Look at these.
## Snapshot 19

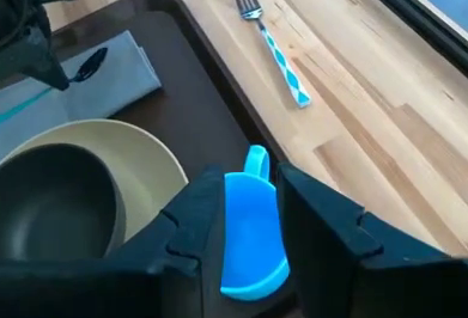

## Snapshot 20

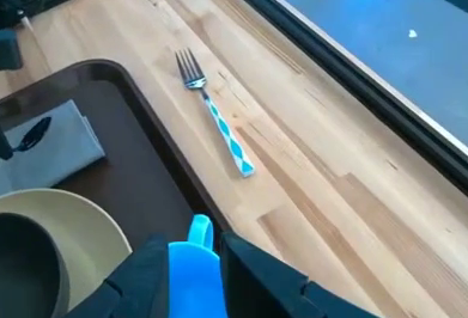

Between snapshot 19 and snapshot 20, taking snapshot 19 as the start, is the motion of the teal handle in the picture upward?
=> No
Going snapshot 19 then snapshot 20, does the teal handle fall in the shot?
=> Yes
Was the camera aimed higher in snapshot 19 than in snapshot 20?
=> No
